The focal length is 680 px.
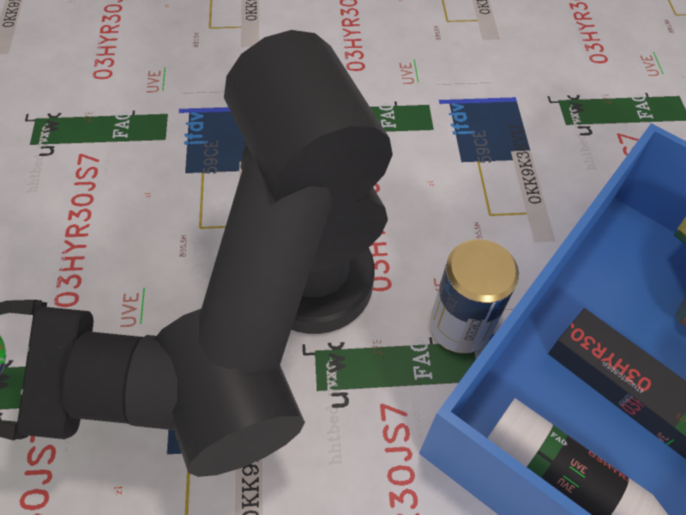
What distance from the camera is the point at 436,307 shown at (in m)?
0.67

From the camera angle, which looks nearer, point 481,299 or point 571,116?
point 481,299

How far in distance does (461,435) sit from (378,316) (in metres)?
0.20

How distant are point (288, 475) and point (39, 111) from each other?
0.56 metres

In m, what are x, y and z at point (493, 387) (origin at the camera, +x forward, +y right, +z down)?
(0.676, 0.151, 0.130)

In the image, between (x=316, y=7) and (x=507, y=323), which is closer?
(x=507, y=323)

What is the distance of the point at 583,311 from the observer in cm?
68.2

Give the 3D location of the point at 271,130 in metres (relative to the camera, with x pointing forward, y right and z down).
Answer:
(0.476, -0.050, -0.090)

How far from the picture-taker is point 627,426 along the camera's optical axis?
659 mm

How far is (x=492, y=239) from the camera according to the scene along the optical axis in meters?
0.77

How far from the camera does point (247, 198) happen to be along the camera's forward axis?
0.50 meters

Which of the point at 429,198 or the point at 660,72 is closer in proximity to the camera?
the point at 429,198

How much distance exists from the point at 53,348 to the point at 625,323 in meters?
0.56

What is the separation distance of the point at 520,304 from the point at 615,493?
0.17 meters

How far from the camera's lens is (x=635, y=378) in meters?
0.65

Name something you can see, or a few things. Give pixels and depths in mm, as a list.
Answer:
- can (472,294): 596 mm

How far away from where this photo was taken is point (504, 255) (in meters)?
0.62

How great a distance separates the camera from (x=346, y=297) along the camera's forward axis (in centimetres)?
68.9
